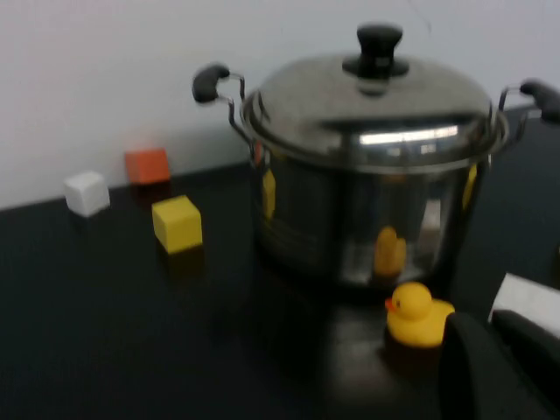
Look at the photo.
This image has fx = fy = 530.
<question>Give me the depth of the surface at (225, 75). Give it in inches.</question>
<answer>around 19.1 inches</answer>
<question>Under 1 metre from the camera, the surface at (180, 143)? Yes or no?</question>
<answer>yes</answer>
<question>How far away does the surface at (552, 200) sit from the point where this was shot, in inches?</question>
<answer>around 24.0 inches</answer>
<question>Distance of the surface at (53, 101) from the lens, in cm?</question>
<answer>around 55.3 centimetres</answer>
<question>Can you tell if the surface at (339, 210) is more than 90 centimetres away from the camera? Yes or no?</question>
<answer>no</answer>
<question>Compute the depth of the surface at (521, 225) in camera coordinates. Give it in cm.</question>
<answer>around 56.2 centimetres</answer>
